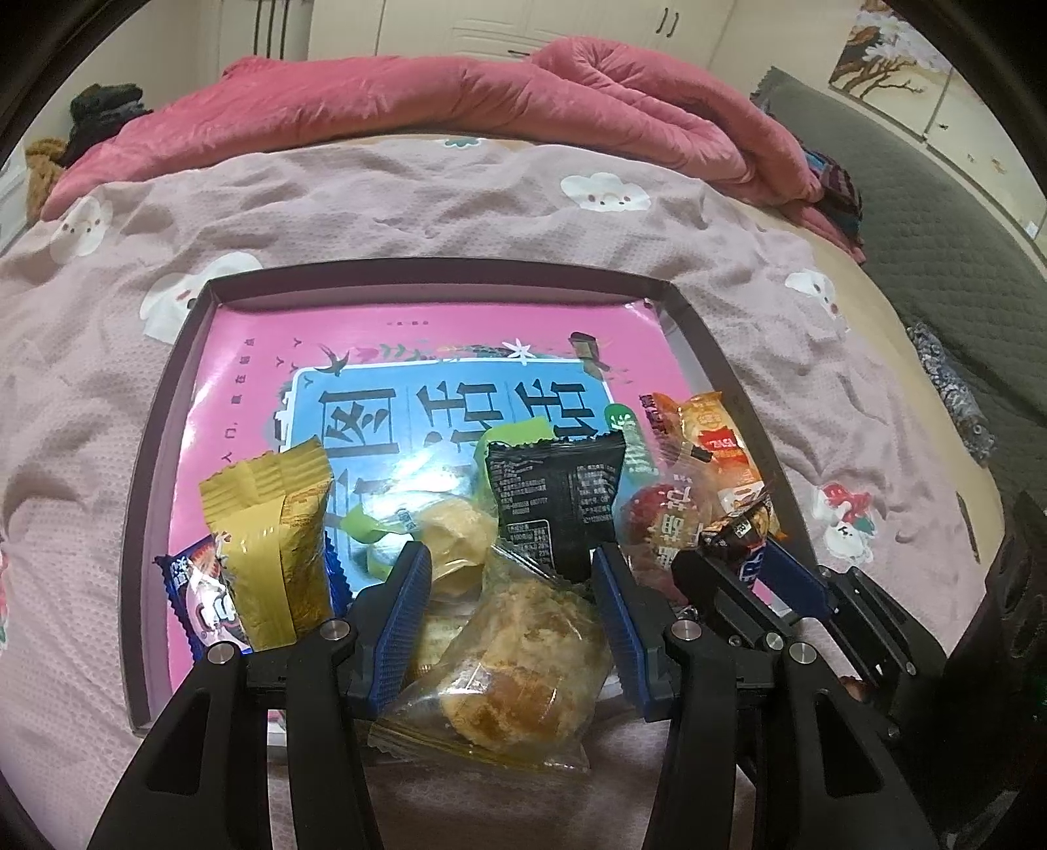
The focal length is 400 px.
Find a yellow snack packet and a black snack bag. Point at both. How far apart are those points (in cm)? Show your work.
Yellow snack packet: pixel (263, 506), depth ≈ 7.4 cm
Black snack bag: pixel (554, 488), depth ≈ 13.7 cm
Offset across the image ≈ 6.7 cm
Depth offset = 13.7 − 7.4 = 6.3 cm
Total distance = √(offset across the image² + depth offset²) = √(6.7² + 6.3²) = 9.2 cm
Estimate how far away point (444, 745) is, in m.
0.078
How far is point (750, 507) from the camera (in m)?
0.130
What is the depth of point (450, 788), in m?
0.106
